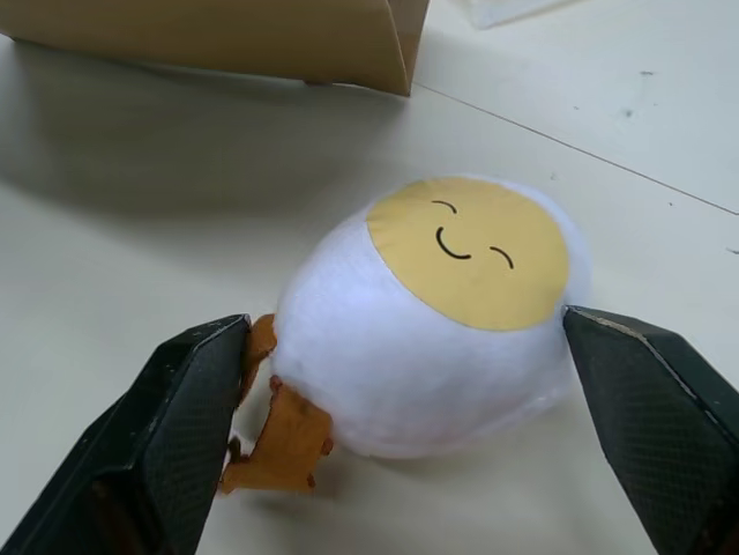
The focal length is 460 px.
Measured from the camera, the orange feet at 283,422 is 9.1 centimetres away.
To fit around the egg-like chick at 433,325, the fingers should spread 6.0 centimetres.
The distance separating the egg-like chick at 433,325 and the orange feet at 283,422 is roughly 3.6 centimetres.
